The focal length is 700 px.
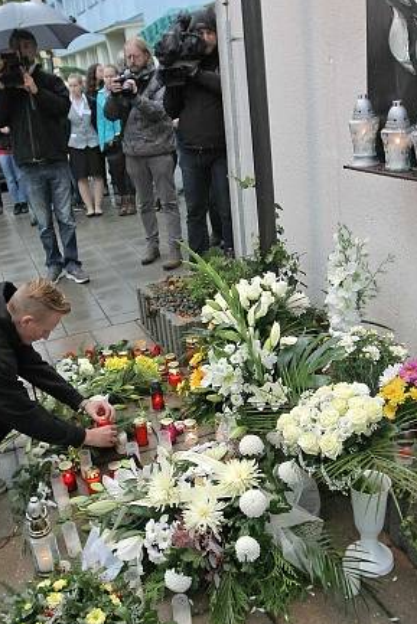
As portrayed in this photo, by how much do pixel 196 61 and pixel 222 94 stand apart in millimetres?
366

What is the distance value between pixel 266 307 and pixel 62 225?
151 inches

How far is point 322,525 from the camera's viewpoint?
2605mm

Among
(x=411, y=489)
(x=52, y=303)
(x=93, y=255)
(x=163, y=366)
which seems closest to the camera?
(x=411, y=489)

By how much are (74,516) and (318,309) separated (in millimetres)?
1917

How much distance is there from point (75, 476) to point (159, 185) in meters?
3.52

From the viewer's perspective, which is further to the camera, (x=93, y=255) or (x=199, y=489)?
(x=93, y=255)

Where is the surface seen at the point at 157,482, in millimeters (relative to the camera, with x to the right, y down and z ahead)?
(-188, 626, 2571)

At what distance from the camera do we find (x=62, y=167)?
598 cm

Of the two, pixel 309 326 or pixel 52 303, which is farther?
pixel 309 326

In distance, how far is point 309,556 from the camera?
7.96 ft

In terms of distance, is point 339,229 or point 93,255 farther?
point 93,255

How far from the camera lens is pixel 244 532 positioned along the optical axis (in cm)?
243

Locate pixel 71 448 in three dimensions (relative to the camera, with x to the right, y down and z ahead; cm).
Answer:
(-67, 67, 339)

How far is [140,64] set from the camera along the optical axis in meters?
6.35

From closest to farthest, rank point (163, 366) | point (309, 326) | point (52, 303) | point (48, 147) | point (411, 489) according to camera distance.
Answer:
point (411, 489)
point (52, 303)
point (309, 326)
point (163, 366)
point (48, 147)

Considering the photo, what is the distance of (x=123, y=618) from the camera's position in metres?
2.14

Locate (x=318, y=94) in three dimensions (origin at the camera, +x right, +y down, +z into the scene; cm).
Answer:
(60, -120, 386)

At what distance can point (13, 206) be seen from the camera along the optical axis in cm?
1059

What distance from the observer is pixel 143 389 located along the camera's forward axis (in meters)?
4.06

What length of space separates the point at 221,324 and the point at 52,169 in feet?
11.7

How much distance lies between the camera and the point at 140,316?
17.6ft

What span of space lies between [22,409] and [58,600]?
3.00 ft
